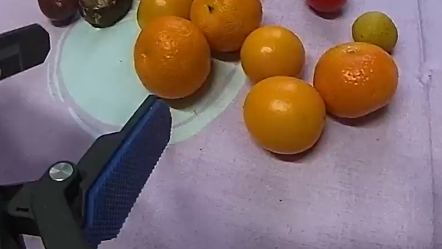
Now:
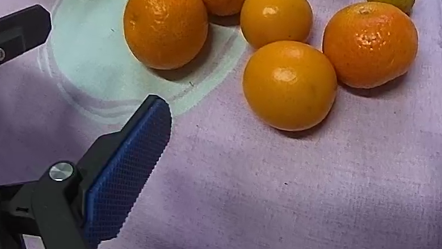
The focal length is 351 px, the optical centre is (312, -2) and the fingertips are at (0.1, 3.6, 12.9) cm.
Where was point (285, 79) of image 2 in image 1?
[281, 109]
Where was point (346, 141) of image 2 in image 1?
[334, 164]
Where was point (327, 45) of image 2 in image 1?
[317, 80]
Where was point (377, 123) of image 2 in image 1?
[361, 148]
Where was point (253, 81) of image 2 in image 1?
[252, 110]
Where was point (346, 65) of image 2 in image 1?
[334, 97]
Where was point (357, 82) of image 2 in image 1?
[343, 113]
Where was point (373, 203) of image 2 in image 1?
[358, 217]
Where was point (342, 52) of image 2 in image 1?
[331, 86]
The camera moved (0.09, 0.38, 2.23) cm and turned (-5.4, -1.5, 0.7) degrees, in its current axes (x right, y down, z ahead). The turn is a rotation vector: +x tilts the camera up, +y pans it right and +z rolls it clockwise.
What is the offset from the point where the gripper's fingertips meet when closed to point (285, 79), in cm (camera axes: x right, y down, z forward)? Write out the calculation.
Same point in image 1: (281, 109)
Lens distortion: small
Corrected for the turn = (281, 109) rotated by (5.4, 1.5, -0.7) degrees = (292, 74)
Parallax in x = 292 - 285 = 7 px, too small to triangulate
Depth by eye ≈ 13.2 cm
Right of the camera = (x - centre x) × depth / focal length = (285 - 312) × 13.2 / 351 = -1.0 cm
Down from the camera = (y - centre y) × depth / focal length = (79 - (-2)) × 13.2 / 351 = 3.0 cm
From the fingertips = (right, down, depth) - fingertips = (-1.0, 3.0, 13.2) - (0.1, 3.6, 12.9) = (-1.1, -0.6, 0.3) cm
Between the fingers? yes
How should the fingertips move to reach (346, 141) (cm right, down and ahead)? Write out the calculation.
Same point in image 1: (334, 164)
Lens distortion: too large to triangulate
Depth by eye ≈ 14.3 cm
Right of the camera ≈ 1.5 cm
Down from the camera ≈ 6.2 cm
From the fingertips = (right, down, depth) - fingertips = (1.5, 6.2, 14.3) - (0.1, 3.6, 12.9) = (1.4, 2.6, 1.4) cm
Between the fingers? no
